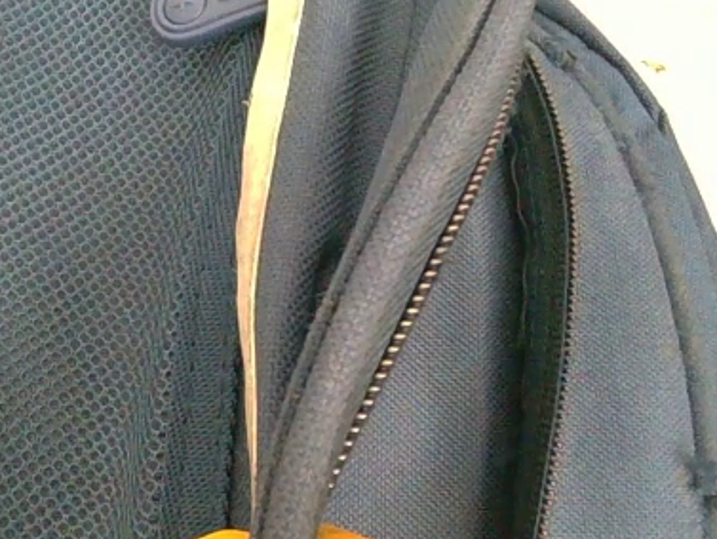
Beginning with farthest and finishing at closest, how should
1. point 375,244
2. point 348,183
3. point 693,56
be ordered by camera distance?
point 693,56 → point 348,183 → point 375,244

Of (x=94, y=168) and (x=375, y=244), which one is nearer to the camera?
(x=375, y=244)

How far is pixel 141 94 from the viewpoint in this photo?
0.417 ft

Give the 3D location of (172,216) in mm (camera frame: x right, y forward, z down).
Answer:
(-32, 124, -9)

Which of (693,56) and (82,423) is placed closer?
(82,423)

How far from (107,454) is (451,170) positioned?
0.236ft

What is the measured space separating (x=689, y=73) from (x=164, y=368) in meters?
0.259

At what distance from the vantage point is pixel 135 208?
0.124 meters

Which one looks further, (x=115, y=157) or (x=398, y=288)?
(x=115, y=157)

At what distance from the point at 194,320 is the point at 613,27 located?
244 millimetres

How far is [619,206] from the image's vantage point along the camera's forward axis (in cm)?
15.5

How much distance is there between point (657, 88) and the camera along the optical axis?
0.297 metres

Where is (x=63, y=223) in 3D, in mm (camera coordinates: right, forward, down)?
(-50, 121, -8)

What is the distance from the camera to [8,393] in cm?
11.4

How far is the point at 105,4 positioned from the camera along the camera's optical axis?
0.129 metres

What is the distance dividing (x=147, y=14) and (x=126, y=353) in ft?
0.198

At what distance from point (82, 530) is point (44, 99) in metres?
0.073

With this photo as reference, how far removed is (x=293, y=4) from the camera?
118 mm

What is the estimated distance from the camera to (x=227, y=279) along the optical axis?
0.120 m

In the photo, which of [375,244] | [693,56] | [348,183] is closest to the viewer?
[375,244]

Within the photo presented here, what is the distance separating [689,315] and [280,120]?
9.5cm

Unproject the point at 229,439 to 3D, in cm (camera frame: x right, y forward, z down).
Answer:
(-2.0, 11.3, 2.6)

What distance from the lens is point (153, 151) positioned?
0.413ft
